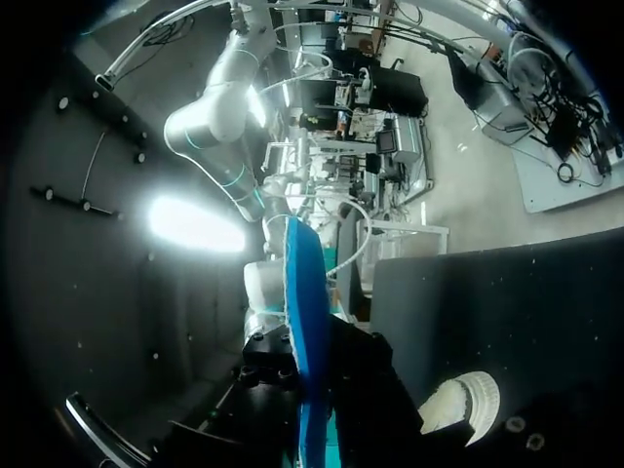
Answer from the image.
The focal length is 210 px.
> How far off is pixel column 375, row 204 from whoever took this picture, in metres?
About 3.007 metres
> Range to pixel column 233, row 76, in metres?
About 0.313 metres
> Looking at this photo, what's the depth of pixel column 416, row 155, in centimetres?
About 153.2 centimetres
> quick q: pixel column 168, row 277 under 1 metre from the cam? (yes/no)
No
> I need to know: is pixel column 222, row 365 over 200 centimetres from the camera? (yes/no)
Yes
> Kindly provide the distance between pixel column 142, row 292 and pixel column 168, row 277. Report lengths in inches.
About 17.9 inches
